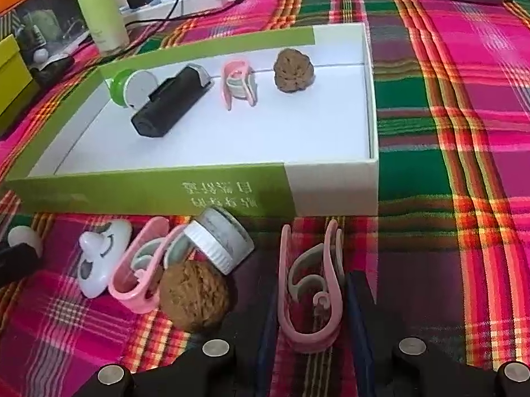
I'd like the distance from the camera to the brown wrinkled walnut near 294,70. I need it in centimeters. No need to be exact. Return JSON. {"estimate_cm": 22}
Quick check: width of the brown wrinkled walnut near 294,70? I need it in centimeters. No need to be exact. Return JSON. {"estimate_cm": 3}
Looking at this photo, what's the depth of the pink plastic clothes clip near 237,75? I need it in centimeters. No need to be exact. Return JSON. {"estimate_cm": 24}
